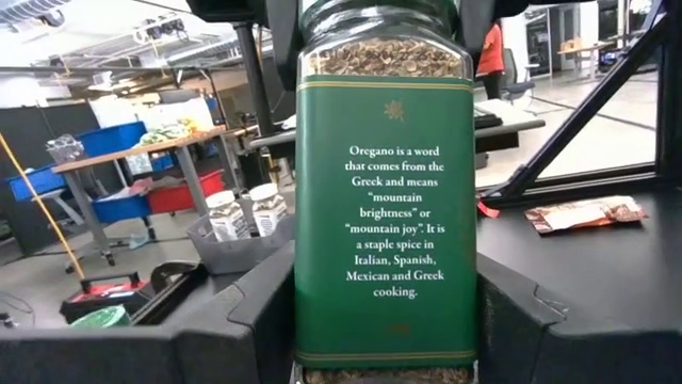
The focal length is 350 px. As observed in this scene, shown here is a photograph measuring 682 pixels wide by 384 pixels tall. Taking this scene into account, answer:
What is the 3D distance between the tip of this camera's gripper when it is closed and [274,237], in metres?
0.412

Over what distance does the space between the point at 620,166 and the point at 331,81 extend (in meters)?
0.646

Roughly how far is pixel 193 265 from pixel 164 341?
566 mm

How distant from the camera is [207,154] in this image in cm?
357.5

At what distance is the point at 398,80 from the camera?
0.079m

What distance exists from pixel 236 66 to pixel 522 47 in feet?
13.579

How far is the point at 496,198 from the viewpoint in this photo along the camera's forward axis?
1.805ft

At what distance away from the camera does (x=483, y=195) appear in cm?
56.0

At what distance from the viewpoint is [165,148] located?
9.140ft

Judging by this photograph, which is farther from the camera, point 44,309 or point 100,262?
point 100,262

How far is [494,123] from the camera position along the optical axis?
84.9cm

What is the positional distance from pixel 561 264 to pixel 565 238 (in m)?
0.062

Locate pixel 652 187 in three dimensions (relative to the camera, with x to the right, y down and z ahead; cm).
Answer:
(44.7, -1.1, 49.5)

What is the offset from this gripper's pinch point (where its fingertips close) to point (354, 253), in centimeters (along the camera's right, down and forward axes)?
(-0.8, -0.6, -3.2)

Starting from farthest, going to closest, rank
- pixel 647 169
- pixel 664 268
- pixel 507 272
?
1. pixel 647 169
2. pixel 664 268
3. pixel 507 272

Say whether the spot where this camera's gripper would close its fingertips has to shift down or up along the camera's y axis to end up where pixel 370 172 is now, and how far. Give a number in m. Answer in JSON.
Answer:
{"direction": "up", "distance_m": 0.024}

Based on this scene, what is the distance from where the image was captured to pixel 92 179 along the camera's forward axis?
3345mm

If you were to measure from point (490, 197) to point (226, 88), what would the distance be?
516.0cm

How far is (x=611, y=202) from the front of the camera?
18.08 inches

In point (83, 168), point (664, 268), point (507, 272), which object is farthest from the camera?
point (83, 168)

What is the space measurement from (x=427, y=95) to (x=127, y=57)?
605.1cm

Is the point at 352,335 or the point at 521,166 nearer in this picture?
the point at 352,335

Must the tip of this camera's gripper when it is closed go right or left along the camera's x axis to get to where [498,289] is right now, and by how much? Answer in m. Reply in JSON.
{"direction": "right", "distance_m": 0.024}

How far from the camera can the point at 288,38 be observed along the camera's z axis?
3.66 inches

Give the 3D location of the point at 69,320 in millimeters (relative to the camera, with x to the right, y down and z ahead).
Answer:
(-1406, 643, 1750)

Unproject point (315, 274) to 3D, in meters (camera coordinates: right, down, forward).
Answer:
(-0.006, 0.018, 0.077)
